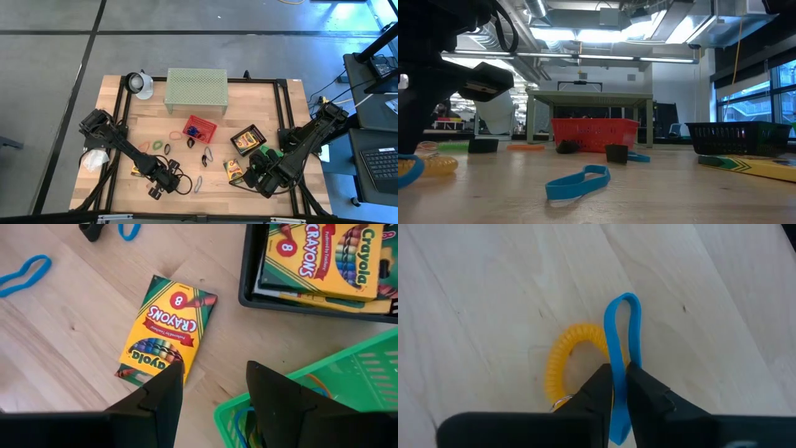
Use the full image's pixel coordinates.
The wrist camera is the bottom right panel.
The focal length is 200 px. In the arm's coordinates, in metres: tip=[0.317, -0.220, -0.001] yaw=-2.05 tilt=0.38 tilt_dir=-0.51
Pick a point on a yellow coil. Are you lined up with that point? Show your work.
Yellow coil: at (563, 358)
Going straight down, the gripper lands at: (616, 371)
Error right in the picture ≈ -0.029 m
Error up in the picture ≈ 0.008 m
Picture right, in the arm's axes = (cos(yaw), sin(yaw)) = (cos(-2.05), sin(-2.05)) = (-0.461, -0.887)
Picture up, in the arm's axes = (-sin(yaw), cos(yaw)) = (0.887, -0.461)
Move = error right × picture right + error up × picture up = -0.029 × (-0.461, -0.887) + 0.008 × (0.887, -0.461) = (0.020, 0.022) m
Target = tip + move = (0.317, -0.220) + (0.020, 0.022) = (0.337, -0.198) m
Length of the move = √(0.020² + 0.022²) = 0.030 m
Lined up (within 0.02 m)? 0.030 ≥ 0.02, so no
